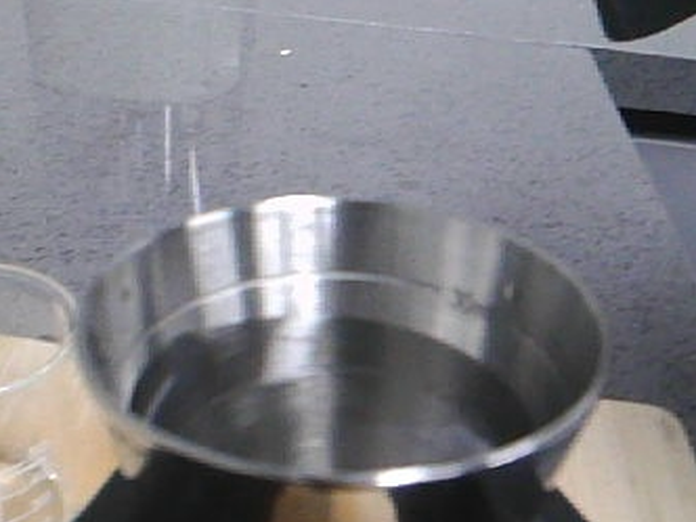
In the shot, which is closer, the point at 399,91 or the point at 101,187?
the point at 101,187

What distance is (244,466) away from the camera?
80mm

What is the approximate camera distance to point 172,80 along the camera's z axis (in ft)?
1.818

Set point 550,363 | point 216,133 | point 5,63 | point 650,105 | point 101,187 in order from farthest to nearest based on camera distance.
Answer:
point 650,105, point 5,63, point 216,133, point 101,187, point 550,363

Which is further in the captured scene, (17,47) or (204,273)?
(17,47)

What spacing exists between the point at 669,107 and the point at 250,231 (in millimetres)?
627

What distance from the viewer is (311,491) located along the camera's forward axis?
7.8 cm

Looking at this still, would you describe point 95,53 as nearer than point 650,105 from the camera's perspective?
Yes

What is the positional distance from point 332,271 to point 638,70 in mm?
605

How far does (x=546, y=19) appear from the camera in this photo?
0.726 m

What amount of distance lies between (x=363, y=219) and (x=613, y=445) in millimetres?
209

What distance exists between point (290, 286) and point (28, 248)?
0.976 feet

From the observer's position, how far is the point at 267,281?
0.117 metres

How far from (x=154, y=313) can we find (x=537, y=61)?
56.8cm

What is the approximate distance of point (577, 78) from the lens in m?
0.624

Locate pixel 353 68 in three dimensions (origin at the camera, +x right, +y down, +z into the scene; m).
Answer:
(0.003, -0.113, 0.603)

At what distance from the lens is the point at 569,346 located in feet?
0.343

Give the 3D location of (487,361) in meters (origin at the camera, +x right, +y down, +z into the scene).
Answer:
(0.015, 0.011, 0.116)

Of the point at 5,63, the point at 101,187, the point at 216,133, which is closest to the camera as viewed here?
the point at 101,187

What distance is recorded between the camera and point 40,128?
48.6 centimetres

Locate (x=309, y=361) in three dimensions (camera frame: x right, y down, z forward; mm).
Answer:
(-5, 12, 120)

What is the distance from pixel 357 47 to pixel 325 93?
0.082 m

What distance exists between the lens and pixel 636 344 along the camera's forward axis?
38.0 centimetres
